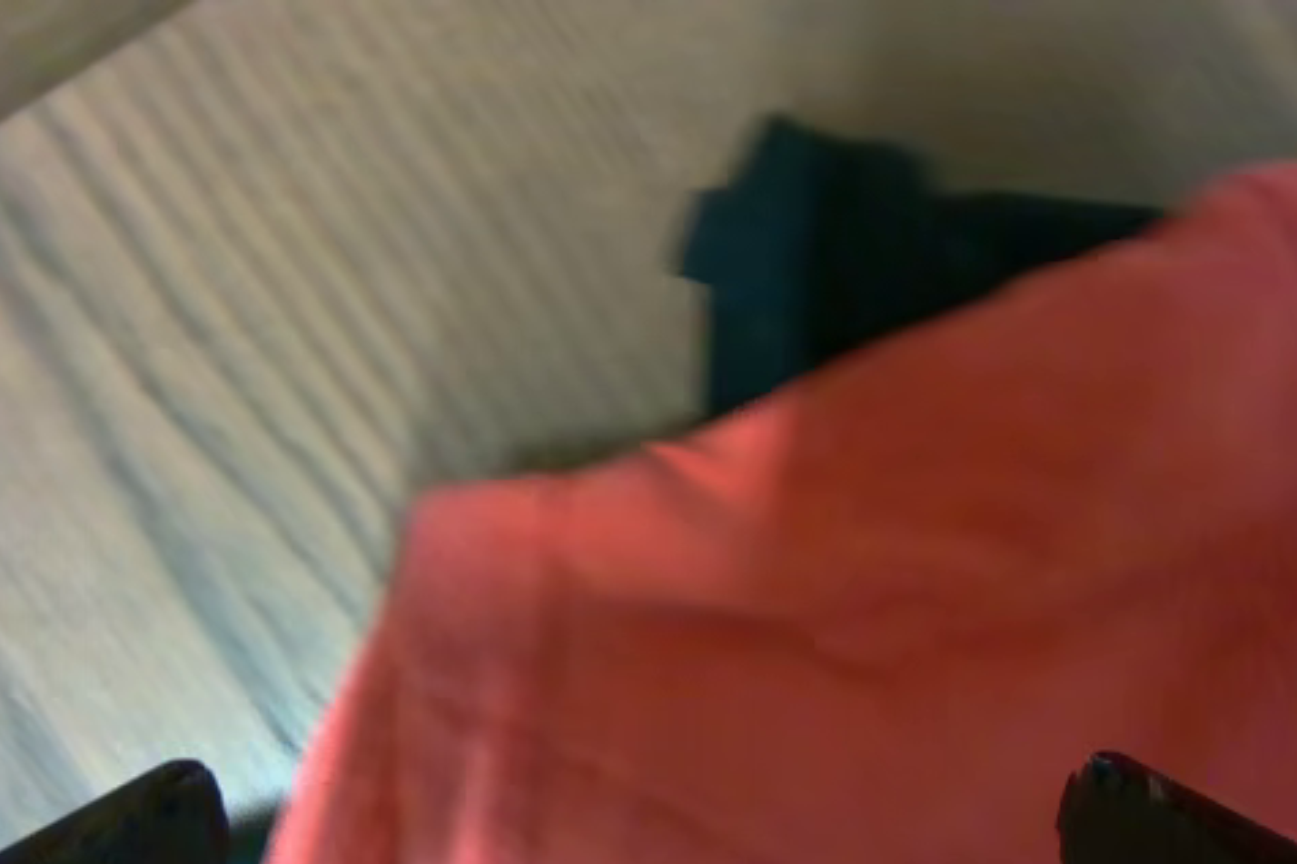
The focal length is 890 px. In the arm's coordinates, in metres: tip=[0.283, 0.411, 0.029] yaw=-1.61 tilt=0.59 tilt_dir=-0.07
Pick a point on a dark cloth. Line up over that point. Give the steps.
Dark cloth: pixel (837, 249)
Where the gripper would land: (635, 749)
Error right in the picture: about 0.032 m
Error up in the picture: about 0.079 m
Picture right, in the arm's axes = (cos(yaw), sin(yaw)) = (cos(-1.61), sin(-1.61)) = (-0.039, -0.999)
Picture up, in the arm's axes = (-sin(yaw), cos(yaw)) = (0.999, -0.039)
Move = error right * picture right + error up * picture up = 0.032 * (-0.039, -0.999) + 0.079 * (0.999, -0.039) = (0.078, -0.035) m
New position = tip + move = (0.283, 0.411) + (0.078, -0.035) = (0.361, 0.376) m
Length of the move = sqrt(0.078^2 + (-0.035)^2) = 0.085 m
Lined up to begin with (within 0.02 m)? 0.085 >= 0.02, so no
